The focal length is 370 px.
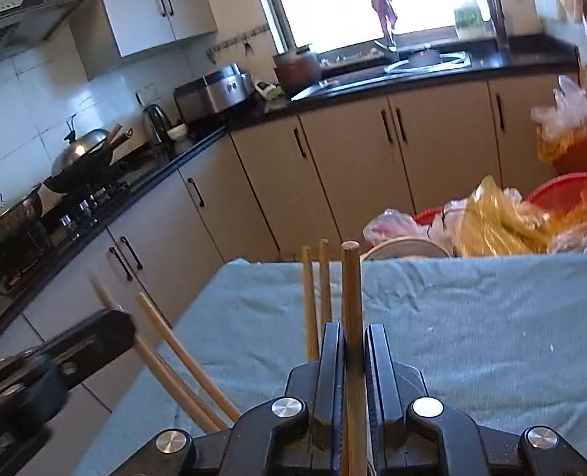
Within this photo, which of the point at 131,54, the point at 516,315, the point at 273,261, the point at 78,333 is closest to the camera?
the point at 78,333

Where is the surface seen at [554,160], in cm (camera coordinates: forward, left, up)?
(92.1, -79.4, 24.4)

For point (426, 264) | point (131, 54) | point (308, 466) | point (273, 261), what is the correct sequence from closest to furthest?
point (308, 466) → point (426, 264) → point (131, 54) → point (273, 261)

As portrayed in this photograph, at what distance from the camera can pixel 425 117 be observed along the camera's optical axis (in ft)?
4.037

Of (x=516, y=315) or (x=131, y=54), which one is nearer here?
(x=516, y=315)

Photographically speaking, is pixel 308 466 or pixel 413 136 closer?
pixel 308 466

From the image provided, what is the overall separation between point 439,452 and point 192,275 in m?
1.399

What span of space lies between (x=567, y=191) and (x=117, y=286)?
50.29 inches

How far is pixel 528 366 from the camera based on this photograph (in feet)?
0.920

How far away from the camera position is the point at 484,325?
34.4 centimetres

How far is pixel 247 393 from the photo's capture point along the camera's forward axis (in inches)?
15.13

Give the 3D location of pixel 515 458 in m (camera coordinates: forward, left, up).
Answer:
(0.057, -0.044, -0.047)

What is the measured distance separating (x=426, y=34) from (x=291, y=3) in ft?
2.499

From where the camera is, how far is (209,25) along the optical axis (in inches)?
72.23

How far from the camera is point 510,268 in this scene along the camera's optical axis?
393 millimetres

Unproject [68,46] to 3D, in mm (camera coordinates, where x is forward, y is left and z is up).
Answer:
(1369, 1118, 896)

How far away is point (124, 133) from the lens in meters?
1.142

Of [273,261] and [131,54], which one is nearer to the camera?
[131,54]

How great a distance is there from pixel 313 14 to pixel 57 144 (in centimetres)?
145.5

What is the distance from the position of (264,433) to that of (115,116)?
1.951 m

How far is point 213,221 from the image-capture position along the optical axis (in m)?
1.515

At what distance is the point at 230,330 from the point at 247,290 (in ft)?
0.263

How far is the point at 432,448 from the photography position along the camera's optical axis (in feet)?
0.216
